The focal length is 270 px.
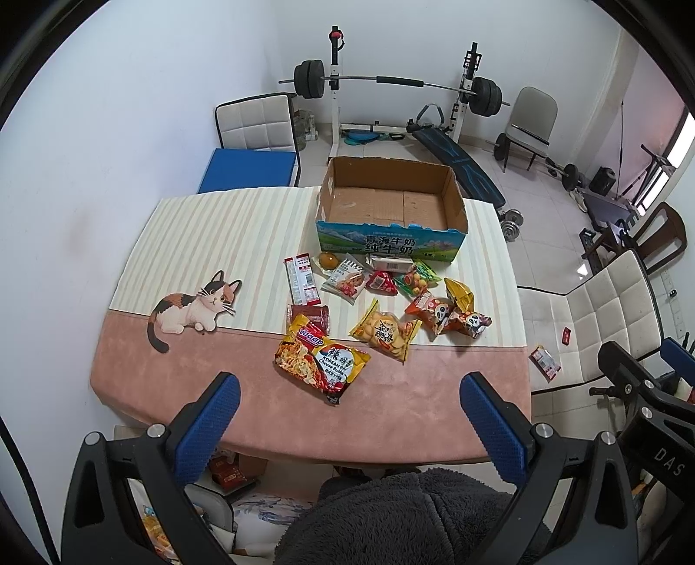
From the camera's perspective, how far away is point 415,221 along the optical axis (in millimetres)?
683

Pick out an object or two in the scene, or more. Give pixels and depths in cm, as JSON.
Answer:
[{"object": "blue-seated chair", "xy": [249, 167], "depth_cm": 110.4}, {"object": "table", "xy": [174, 360], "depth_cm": 52.7}, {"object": "yellow biscuit bag", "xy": [385, 336], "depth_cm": 53.2}, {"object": "yellow-red noodle packet", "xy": [320, 363], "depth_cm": 49.5}, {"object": "barbell rack", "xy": [392, 81], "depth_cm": 141.2}, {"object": "red-white strip packet", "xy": [302, 280], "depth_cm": 61.2}]

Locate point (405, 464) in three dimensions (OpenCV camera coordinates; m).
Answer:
(0.113, 0.335, 0.444)

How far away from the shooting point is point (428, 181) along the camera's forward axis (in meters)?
0.69

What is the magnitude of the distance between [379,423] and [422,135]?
2.07 meters

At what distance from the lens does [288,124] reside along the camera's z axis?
108.4 cm

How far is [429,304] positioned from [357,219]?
302mm

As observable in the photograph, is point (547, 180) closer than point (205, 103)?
No

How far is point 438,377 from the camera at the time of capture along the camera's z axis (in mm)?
509

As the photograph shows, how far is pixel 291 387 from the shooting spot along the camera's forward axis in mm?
507

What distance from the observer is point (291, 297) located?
599 millimetres

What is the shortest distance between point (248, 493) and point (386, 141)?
2683 mm

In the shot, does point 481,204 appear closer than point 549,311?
Yes

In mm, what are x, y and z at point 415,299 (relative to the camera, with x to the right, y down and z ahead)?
(143, 7, 559)

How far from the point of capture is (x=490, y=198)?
1600 millimetres

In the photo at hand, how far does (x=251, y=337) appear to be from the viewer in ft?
1.83

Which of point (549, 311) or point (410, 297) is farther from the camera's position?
point (549, 311)

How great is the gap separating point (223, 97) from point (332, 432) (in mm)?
1555
